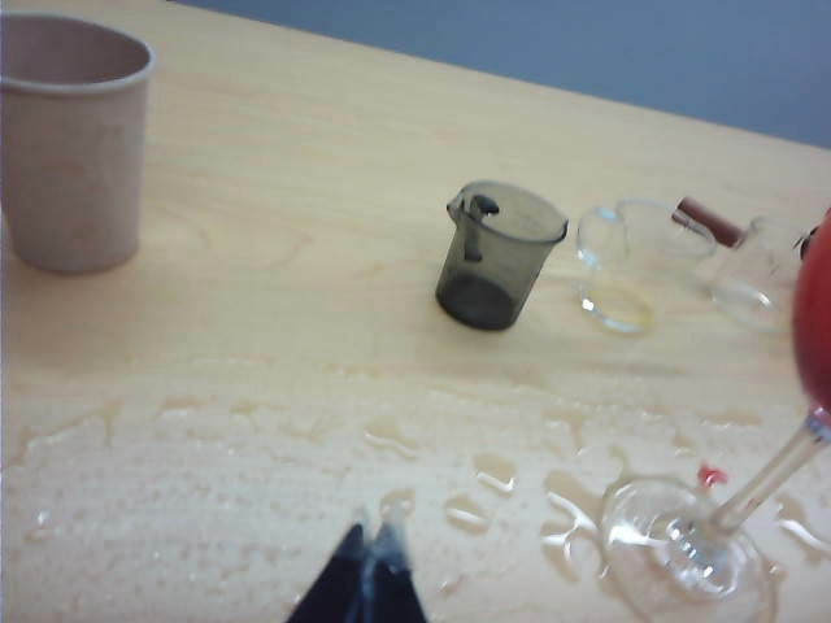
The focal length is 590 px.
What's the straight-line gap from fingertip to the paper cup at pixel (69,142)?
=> Looks like 211 mm.
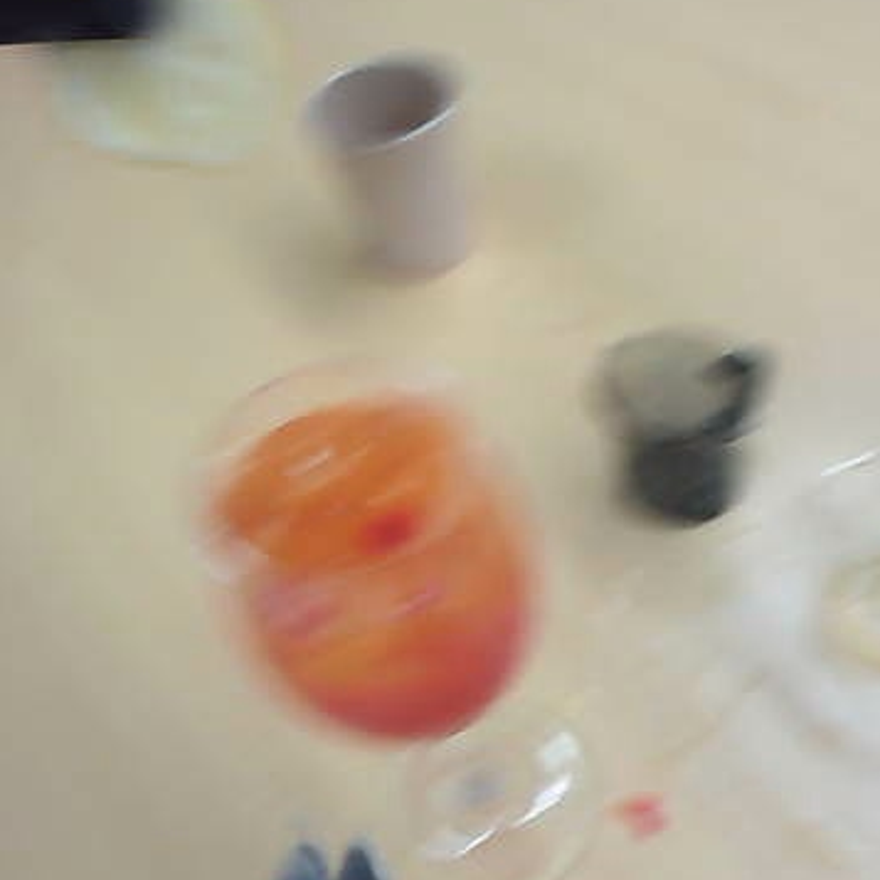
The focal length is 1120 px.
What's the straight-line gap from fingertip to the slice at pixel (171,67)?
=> Looks like 164 mm.
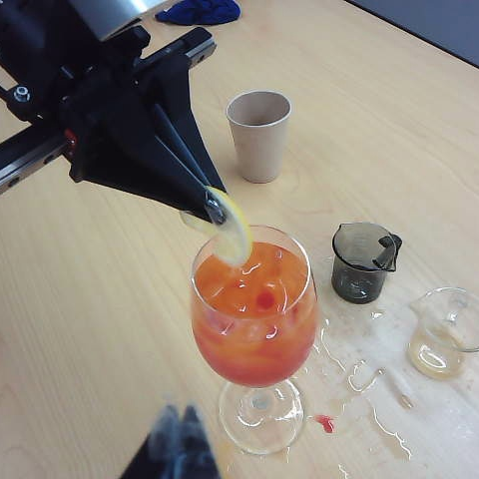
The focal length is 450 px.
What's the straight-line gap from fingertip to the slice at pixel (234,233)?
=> Looks like 153 mm.
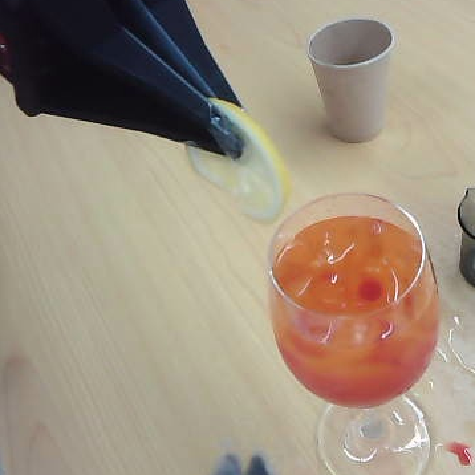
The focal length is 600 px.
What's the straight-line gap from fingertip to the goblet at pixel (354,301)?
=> Looks like 157 mm.
